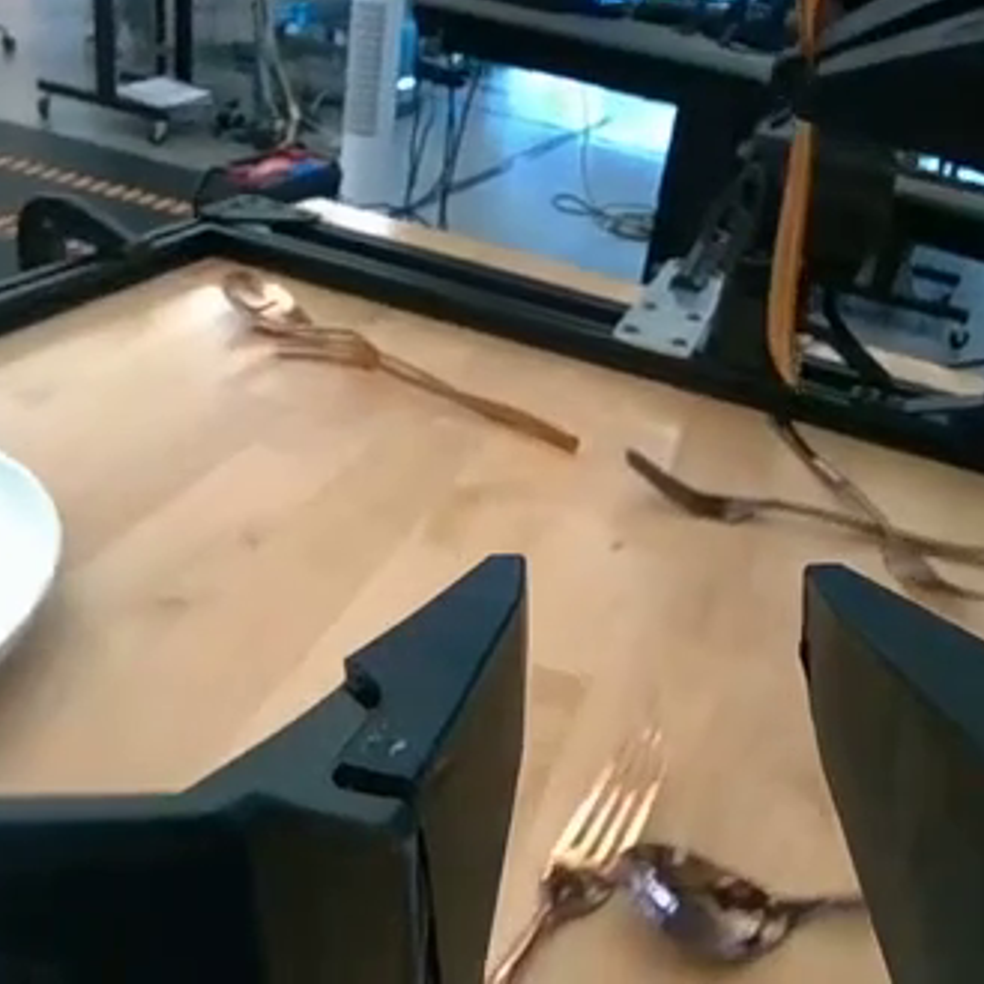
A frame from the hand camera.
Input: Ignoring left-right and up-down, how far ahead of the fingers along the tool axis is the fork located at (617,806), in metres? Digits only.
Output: 0.149
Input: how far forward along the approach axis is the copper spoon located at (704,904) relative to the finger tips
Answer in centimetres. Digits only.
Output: 11.7
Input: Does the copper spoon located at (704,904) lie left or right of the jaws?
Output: right
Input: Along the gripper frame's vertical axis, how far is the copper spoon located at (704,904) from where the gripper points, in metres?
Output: down 0.158
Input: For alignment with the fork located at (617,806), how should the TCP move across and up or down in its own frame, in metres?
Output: left 0.002, then down 0.149
